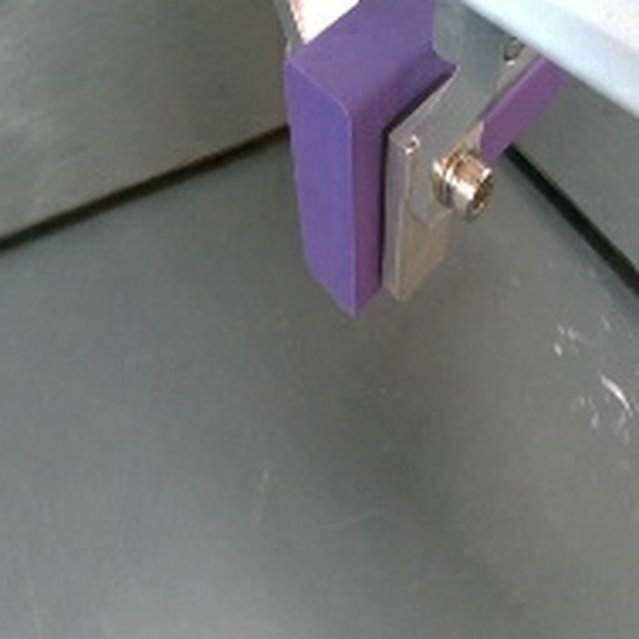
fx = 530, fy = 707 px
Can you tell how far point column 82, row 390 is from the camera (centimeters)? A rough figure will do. About 20 centimeters.
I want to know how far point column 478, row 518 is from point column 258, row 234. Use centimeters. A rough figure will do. About 14 centimeters.
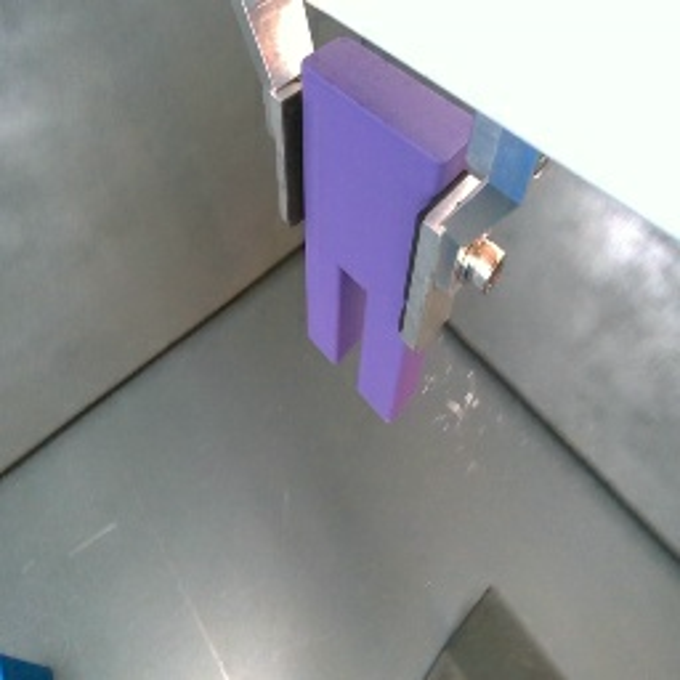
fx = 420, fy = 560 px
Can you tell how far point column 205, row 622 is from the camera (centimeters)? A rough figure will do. About 25 centimeters.
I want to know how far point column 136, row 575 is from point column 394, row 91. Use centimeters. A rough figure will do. About 25 centimeters.
